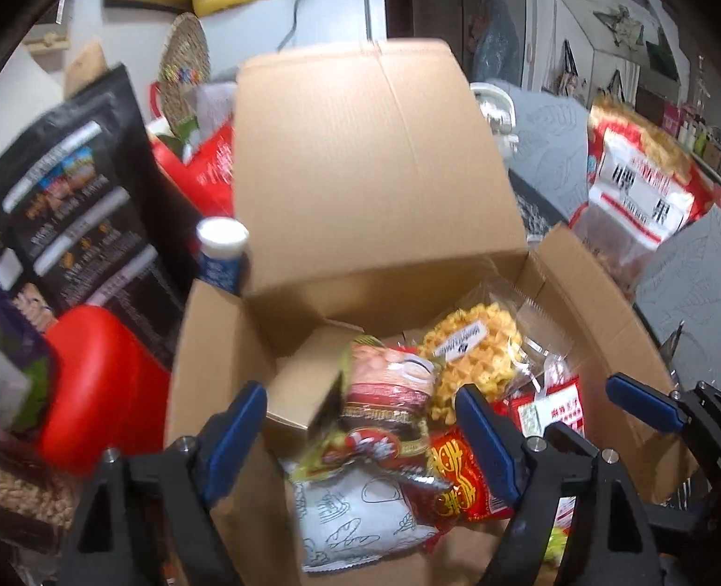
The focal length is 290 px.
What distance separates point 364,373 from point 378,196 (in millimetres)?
127

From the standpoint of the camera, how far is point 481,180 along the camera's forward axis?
0.211 meters

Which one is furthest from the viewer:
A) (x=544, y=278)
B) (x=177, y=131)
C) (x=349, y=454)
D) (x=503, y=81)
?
(x=503, y=81)

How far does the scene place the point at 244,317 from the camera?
187 millimetres

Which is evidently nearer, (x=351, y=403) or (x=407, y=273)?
(x=351, y=403)

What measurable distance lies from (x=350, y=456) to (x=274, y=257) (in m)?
0.138

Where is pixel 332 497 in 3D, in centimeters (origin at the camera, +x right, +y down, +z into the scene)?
(-1.7, 12.1, 13.9)

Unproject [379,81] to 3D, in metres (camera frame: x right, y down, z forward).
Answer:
(0.018, -0.197, 0.213)

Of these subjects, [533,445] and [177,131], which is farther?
[177,131]

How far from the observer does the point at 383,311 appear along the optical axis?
9.16 inches

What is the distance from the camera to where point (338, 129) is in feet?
0.674

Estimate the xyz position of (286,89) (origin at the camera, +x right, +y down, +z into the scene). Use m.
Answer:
(-0.066, -0.187, 0.207)

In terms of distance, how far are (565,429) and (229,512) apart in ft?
0.523

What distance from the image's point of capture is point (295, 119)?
0.668 ft

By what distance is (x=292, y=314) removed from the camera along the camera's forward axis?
21.4cm

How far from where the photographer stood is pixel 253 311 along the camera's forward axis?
0.202m

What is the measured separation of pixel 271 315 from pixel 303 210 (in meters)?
0.081

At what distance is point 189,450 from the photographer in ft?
0.211

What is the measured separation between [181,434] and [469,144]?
11.21 inches

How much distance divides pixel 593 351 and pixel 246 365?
9.50 inches

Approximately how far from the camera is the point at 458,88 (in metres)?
0.218

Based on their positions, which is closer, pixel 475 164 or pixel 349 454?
pixel 349 454

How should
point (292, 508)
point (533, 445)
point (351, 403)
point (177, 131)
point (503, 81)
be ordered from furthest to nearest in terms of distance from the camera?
point (503, 81) → point (177, 131) → point (292, 508) → point (351, 403) → point (533, 445)
